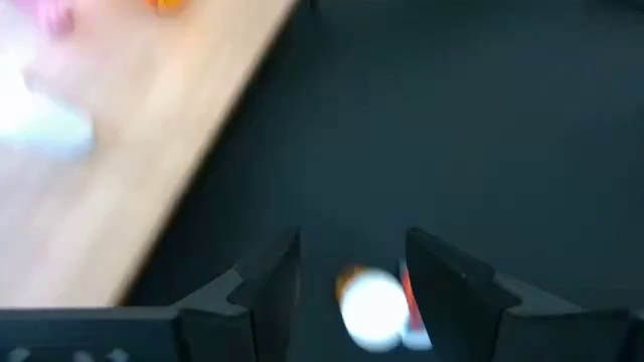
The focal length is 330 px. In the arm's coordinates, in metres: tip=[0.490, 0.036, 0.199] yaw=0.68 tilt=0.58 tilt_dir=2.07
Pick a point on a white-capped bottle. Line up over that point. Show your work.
White-capped bottle: at (374, 306)
Where the gripper would land: (314, 251)
Offset right in the image ≈ 0.037 m
Offset up in the image ≈ -0.037 m
Image right, in the arm's axes = (cos(yaw), sin(yaw)) = (cos(0.68), sin(0.68)) = (0.778, 0.629)
Image up, in the arm's axes = (-sin(yaw), cos(yaw)) = (-0.629, 0.778)
Move = offset right * image right + offset up * image up = 0.037 * (0.778, 0.629) + (-0.037) * (-0.629, 0.778) = (0.052, -0.006) m
Target = tip + move = (0.490, 0.036) + (0.052, -0.006) = (0.542, 0.030) m
Length of the move = sqrt(0.052^2 + (-0.006)^2) = 0.052 m
Lined up before the move (within 0.02 m)? 0.052 >= 0.02, so no
